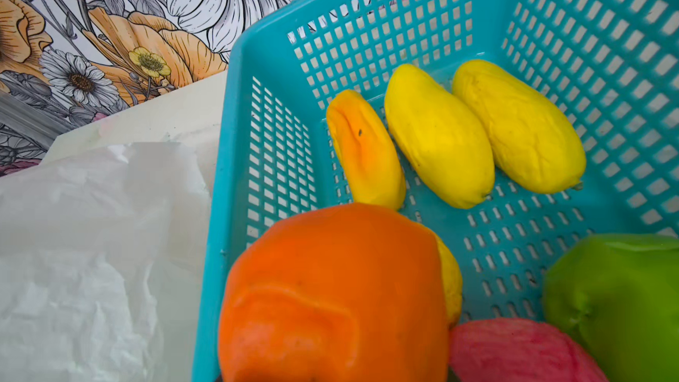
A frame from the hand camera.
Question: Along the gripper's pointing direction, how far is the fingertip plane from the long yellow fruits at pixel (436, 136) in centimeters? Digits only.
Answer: 11.6

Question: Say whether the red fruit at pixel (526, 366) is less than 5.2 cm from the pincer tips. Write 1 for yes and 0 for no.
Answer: 0

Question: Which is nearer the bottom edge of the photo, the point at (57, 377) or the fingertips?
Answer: the point at (57, 377)

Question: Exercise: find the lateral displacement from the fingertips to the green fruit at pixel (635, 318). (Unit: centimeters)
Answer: 12.1 right

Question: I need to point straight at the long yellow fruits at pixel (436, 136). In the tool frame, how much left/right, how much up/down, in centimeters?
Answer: 6.7 right; 3.8 up

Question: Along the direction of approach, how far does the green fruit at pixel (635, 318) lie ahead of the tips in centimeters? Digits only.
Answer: 1.2

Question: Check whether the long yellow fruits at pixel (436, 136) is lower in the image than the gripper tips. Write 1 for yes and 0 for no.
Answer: 0

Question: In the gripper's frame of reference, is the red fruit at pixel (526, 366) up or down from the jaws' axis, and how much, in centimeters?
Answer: 3.1 down

